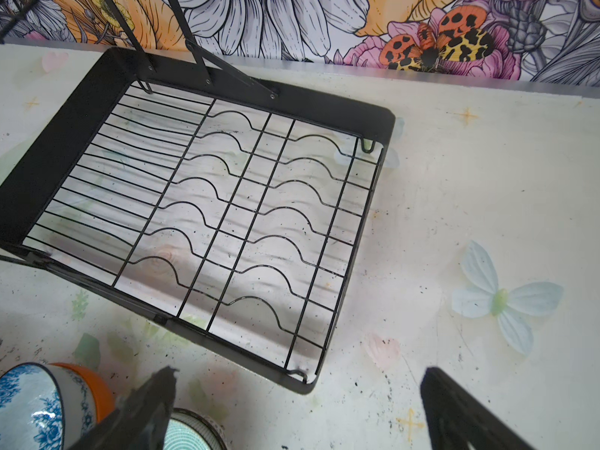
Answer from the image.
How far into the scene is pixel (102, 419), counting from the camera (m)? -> 0.213 metres
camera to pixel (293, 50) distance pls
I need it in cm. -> 43.7 centimetres
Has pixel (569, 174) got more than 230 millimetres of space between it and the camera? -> yes
